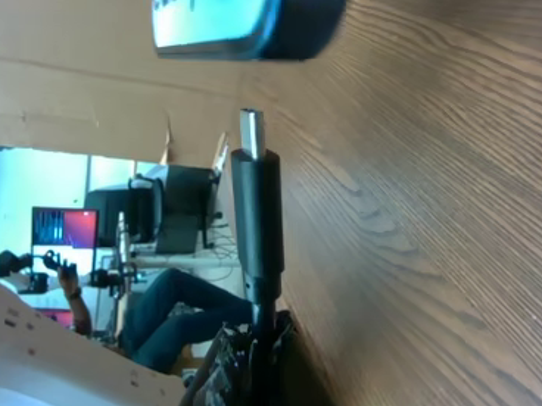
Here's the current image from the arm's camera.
Of the surface at (x=441, y=186) and the connector @ (x=257, y=205), which is a longer way from the camera?
Options: the surface at (x=441, y=186) | the connector @ (x=257, y=205)
the surface at (x=441, y=186)
What's the depth to the surface at (x=49, y=178)?
Options: 11.36 m | 20.76 m | 3.40 m | 6.22 m
3.40 m
Give me the direct distance from the surface at (x=441, y=186) to the connector @ (x=257, y=205).
Options: 0.29 m | 0.17 m
0.29 m
Work out how far the surface at (x=165, y=397) is from the camera's viewpoint.
Options: 1.15 m | 0.55 m | 0.80 m | 0.38 m
0.38 m
